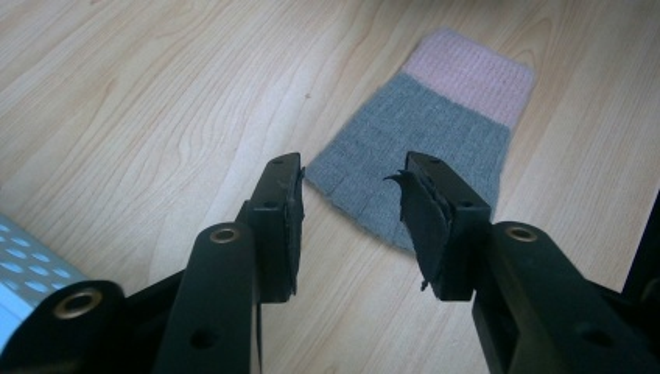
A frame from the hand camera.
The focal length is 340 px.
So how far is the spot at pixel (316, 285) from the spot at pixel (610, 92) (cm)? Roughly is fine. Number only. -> 25
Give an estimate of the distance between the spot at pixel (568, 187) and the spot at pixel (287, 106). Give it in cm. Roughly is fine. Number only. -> 20
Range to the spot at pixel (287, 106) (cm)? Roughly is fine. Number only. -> 24
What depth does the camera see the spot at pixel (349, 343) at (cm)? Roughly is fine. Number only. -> 19
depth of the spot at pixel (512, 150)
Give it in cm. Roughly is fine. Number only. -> 23
